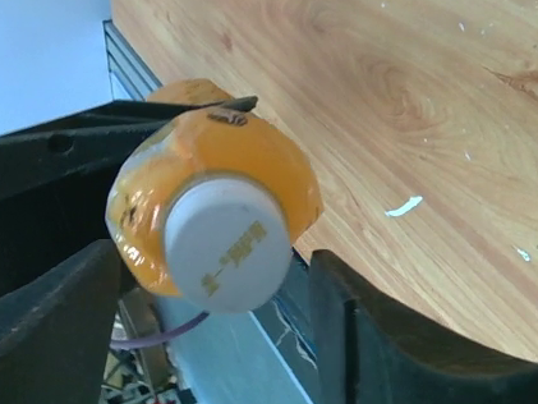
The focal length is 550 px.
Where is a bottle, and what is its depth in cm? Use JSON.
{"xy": [214, 200], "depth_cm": 12.7}
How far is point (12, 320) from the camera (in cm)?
9.1
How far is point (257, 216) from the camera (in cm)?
12.7
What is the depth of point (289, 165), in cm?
15.5
